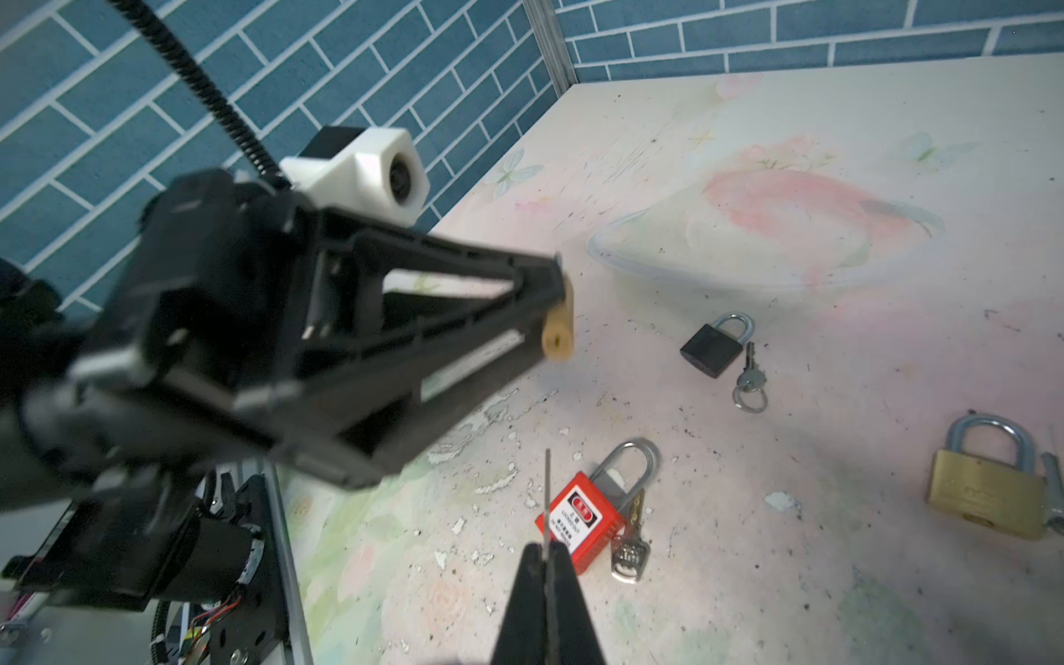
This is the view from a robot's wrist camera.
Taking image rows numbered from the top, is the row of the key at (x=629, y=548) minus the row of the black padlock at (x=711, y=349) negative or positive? Positive
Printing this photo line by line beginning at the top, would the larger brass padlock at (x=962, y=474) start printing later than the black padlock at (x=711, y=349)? Yes
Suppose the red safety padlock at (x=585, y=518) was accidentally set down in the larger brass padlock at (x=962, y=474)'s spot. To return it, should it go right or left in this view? Left
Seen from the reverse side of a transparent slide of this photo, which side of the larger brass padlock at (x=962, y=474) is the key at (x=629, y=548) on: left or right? Right
